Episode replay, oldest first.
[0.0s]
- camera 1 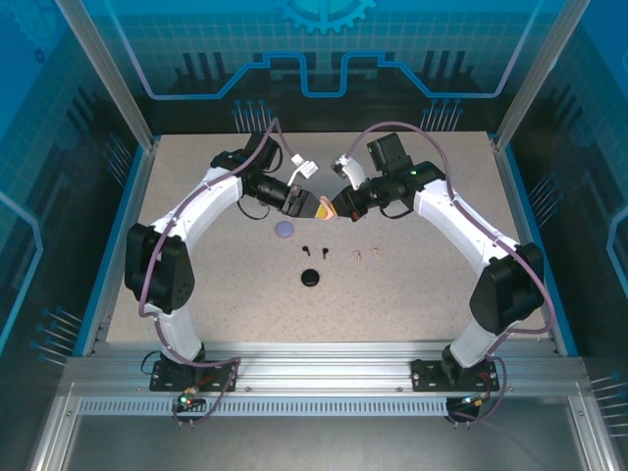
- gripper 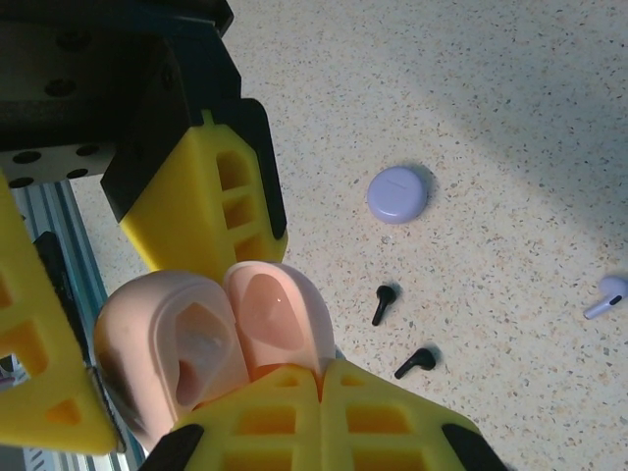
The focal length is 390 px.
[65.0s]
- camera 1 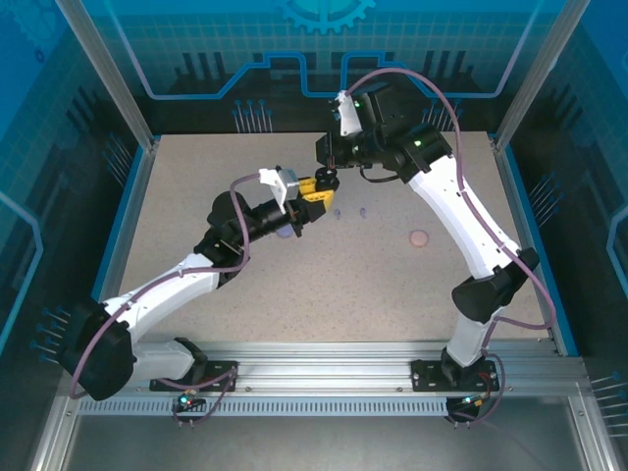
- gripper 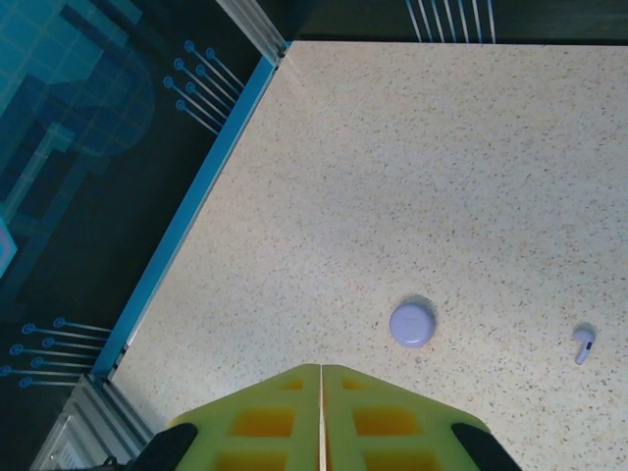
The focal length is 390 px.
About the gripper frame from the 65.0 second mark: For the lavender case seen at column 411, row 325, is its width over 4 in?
no
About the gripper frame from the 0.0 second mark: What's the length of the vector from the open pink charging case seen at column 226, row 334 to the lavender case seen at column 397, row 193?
The distance is about 10 in.
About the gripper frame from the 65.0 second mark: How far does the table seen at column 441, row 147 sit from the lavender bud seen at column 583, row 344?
I'd say 11 in.
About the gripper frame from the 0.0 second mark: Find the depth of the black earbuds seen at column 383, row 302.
Around 12 in.
